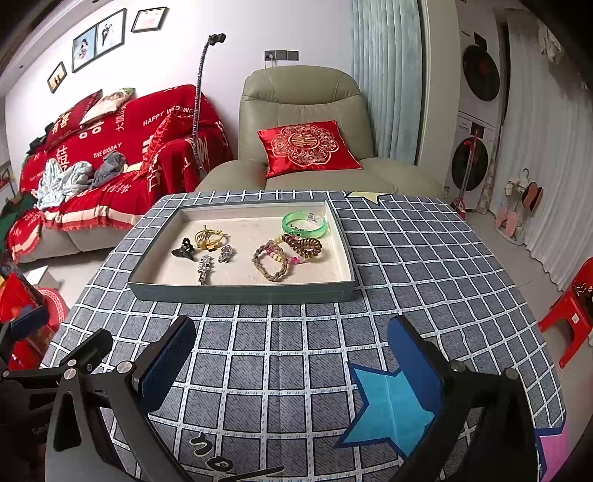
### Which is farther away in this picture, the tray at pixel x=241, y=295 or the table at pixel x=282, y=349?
The tray.

